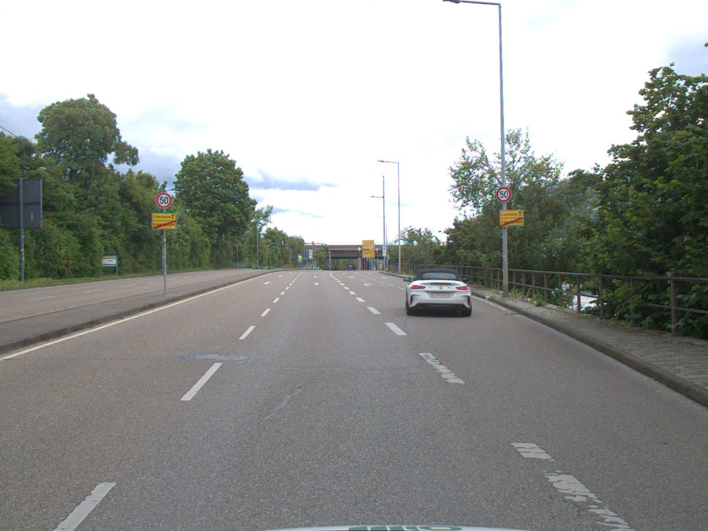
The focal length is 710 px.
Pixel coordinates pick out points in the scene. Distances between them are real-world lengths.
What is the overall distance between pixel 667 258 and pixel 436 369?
611 cm

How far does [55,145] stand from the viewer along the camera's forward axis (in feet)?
171

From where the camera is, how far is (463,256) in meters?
52.6

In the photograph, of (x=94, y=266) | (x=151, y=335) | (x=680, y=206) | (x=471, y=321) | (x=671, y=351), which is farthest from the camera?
(x=94, y=266)

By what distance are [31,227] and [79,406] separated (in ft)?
106

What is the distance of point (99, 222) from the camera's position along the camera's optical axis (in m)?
51.0

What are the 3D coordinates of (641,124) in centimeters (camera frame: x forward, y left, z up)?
(1339, -544, 254)

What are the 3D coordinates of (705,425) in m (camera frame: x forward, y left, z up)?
(6.80, -3.38, -1.47)

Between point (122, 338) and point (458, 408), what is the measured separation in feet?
27.5

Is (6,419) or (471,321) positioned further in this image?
(471,321)

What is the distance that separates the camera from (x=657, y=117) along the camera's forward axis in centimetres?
1478

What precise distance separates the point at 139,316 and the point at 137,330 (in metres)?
3.91

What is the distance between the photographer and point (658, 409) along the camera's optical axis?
25.1 ft

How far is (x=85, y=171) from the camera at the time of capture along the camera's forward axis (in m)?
55.1

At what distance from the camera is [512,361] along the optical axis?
36.9 feet

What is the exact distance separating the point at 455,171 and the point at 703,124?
84.7 feet

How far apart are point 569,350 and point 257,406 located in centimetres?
712

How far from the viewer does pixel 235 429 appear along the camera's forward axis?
6562 mm

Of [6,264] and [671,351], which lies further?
[6,264]

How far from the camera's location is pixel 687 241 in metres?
12.7

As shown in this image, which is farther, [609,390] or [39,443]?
[609,390]

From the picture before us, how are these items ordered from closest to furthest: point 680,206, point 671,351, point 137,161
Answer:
point 671,351 → point 680,206 → point 137,161

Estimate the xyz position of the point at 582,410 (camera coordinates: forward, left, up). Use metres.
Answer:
(7.42, -2.39, -1.44)
